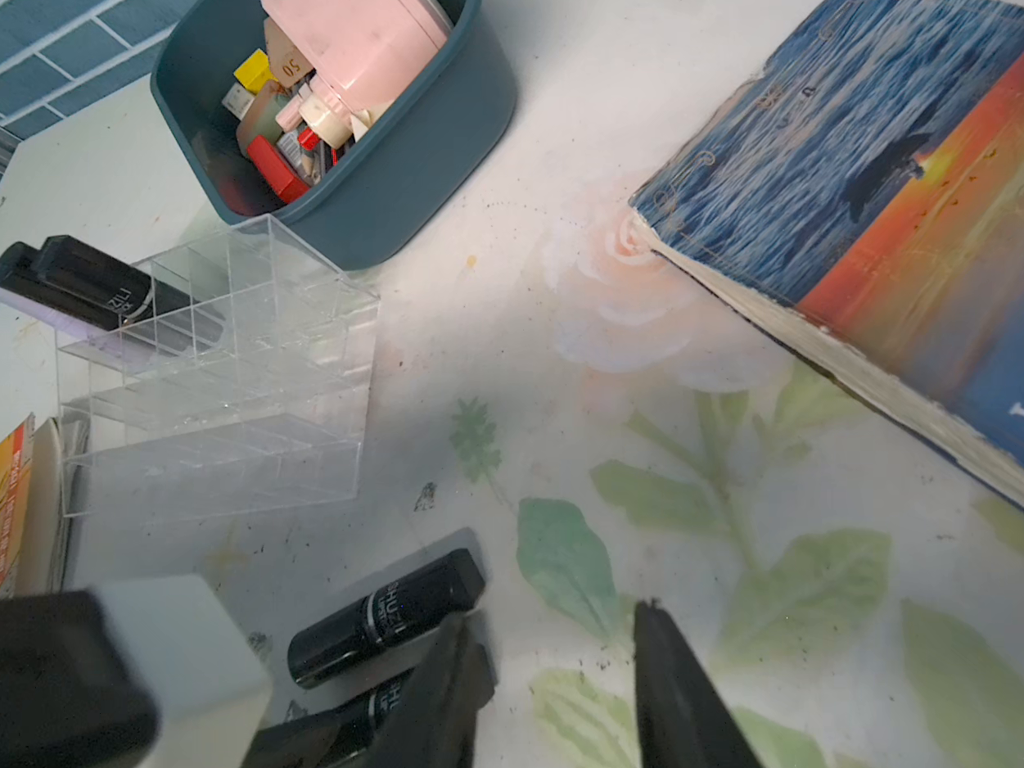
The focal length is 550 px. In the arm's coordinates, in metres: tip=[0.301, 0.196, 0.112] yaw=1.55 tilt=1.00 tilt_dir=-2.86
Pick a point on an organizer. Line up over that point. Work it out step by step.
Organizer: at (361, 213)
Spot straight below the gripper: (677, 630)
Gap right in the picture ≈ -0.121 m
Gap up in the picture ≈ 0.162 m
Picture right, in the arm's axes = (cos(yaw), sin(yaw)) = (cos(1.55), sin(1.55)) = (0.021, 1.000)
Picture up, in the arm's axes = (-sin(yaw), cos(yaw)) = (-1.000, 0.021)
Move = gap right × picture right + gap up × picture up = -0.121 × (0.021, 1.000) + 0.162 × (-1.000, 0.021) = (-0.165, -0.118) m
Goal = tip + move = (0.301, 0.196) + (-0.165, -0.118) = (0.136, 0.078) m
Length of the move = √((-0.165)² + (-0.118)²) = 0.203 m
Lined up to begin with (within 0.02 m)? 0.203 ≥ 0.02, so no
